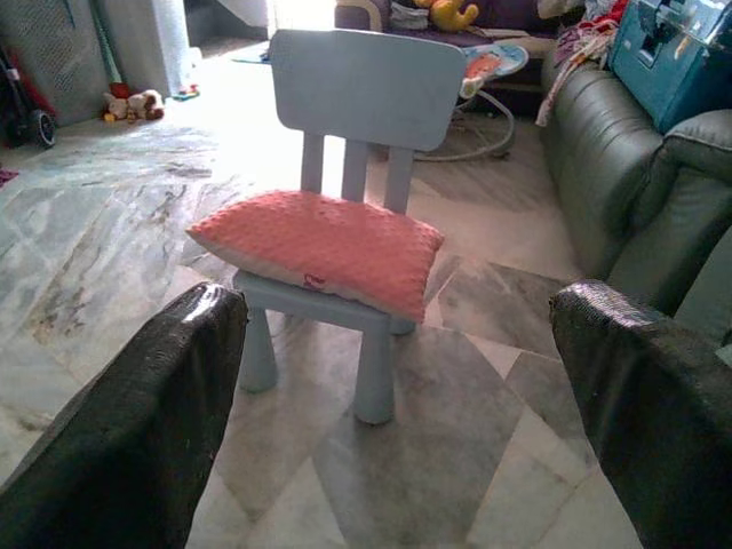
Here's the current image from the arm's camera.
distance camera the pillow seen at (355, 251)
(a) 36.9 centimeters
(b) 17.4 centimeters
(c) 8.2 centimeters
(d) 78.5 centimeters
d
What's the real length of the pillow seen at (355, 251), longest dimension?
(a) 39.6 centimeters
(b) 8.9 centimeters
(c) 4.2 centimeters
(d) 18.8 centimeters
a
